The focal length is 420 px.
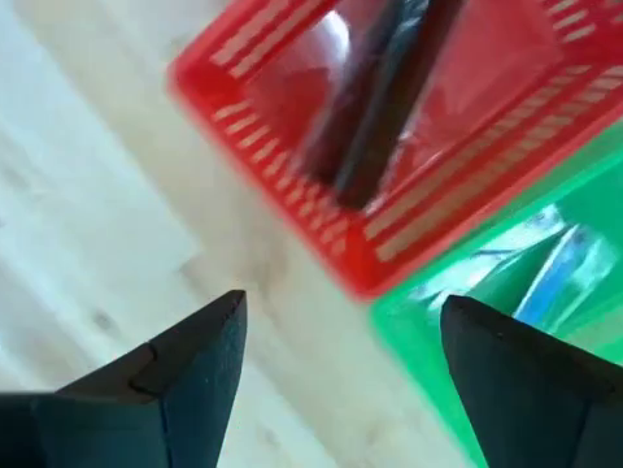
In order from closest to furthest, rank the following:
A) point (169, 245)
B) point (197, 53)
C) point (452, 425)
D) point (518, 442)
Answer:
point (518, 442) → point (197, 53) → point (452, 425) → point (169, 245)

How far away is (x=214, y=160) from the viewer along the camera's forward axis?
209 mm

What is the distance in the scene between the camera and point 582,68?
186 millimetres

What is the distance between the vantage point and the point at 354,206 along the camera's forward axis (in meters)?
0.201

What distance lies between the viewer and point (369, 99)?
0.644 feet

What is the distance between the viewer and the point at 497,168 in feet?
0.568

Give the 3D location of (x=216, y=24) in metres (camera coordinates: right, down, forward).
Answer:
(-0.032, -0.070, 0.140)

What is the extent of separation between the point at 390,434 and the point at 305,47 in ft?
0.726

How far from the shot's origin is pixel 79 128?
203 millimetres

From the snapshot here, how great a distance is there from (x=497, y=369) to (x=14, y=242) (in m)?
0.237

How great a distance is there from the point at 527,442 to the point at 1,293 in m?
0.257

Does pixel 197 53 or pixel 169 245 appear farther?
pixel 169 245

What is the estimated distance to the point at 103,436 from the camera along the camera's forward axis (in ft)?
0.146

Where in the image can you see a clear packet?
[557, 267]

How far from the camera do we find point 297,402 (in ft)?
0.811

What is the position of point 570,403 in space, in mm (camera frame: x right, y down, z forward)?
(38, 25, 62)

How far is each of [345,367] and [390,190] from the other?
0.104 m

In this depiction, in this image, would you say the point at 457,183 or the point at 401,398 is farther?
the point at 401,398
